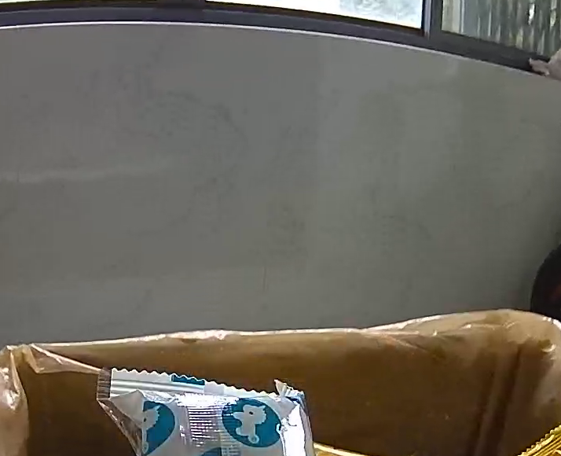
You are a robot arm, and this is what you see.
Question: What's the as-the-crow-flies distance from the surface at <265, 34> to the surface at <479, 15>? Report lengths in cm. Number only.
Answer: 83

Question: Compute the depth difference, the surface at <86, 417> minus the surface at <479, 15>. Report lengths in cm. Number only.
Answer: -151

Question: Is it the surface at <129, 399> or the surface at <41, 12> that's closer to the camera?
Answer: surface at <129, 399>

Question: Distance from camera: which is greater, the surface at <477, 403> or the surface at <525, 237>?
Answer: surface at <525, 237>

